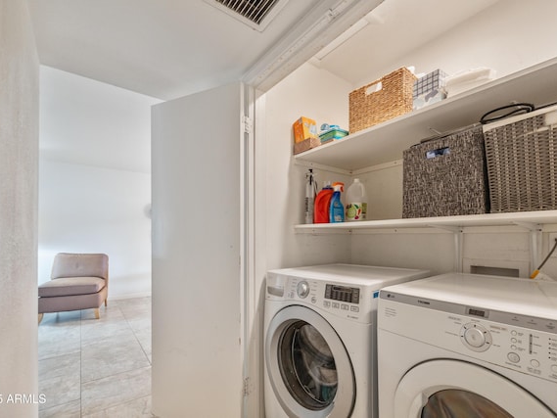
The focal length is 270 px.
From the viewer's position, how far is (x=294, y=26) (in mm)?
1186

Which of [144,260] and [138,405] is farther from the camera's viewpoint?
[144,260]

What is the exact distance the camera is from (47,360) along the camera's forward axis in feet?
8.72

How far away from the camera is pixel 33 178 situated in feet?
4.52

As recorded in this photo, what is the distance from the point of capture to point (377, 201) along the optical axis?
6.07ft

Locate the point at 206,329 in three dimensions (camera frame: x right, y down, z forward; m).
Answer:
(-0.42, 0.70, 1.57)

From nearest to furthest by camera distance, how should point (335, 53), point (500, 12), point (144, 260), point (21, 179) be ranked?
point (21, 179) → point (500, 12) → point (335, 53) → point (144, 260)

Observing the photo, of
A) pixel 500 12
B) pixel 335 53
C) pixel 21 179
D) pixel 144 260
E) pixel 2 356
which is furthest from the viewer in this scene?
pixel 144 260

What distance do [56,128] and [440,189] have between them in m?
4.07

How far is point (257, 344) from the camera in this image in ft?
5.02

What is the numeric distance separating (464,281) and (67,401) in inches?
108

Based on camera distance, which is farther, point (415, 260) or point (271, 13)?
point (415, 260)

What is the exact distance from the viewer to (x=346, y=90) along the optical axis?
2097 mm

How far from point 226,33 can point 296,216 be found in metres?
1.07

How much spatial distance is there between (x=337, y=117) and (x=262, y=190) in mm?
932

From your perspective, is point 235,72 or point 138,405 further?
point 138,405

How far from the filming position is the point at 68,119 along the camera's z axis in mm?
3032

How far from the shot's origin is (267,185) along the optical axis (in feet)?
5.27

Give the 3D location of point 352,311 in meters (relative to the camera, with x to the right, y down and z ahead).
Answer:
(0.31, 0.42, 1.08)

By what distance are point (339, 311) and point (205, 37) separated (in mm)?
1418

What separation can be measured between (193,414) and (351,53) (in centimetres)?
250

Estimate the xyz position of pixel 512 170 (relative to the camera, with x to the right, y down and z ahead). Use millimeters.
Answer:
(819, -134, 898)

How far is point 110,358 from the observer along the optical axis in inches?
106
